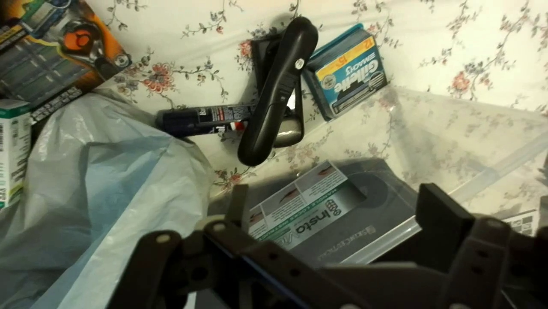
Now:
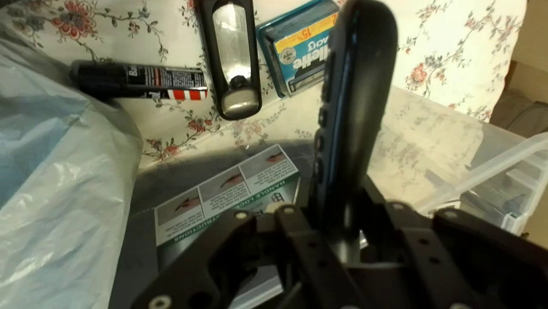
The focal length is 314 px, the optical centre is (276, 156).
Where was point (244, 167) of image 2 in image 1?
[299, 183]
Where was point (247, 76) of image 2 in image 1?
[292, 106]
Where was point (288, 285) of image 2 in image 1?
on the gripper
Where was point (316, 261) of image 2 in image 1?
on the gripper
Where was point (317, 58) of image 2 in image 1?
[356, 80]
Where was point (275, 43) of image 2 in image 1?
[317, 73]
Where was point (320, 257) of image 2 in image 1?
on the gripper
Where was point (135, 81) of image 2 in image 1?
[204, 119]
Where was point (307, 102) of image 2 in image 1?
[352, 122]
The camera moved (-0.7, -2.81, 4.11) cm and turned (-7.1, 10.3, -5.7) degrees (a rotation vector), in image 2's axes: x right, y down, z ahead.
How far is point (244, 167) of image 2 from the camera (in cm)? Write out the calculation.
Match in image 1: (299, 183)
Lens distortion: small
Without the rotation = (299, 183) rotated by (7.1, -10.3, 5.7) degrees = (242, 143)
Parallax in y = 143 - 167 = -24 px
Pixels from centre = 143 - 156 = -13 px
Depth = (focal length * move down - pixels from centre * move ahead) / parallax = (314 * (-2.81) - (-13) * 4.11) / (-24) = (-882.34 - (-53.43)) / (-24) = -828.91 / (-24) = 34.5 cm
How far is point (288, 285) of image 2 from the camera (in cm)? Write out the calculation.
Match in image 1: it moves with the camera, so can't triangulate
Depth by eye ≈ 11.2 cm
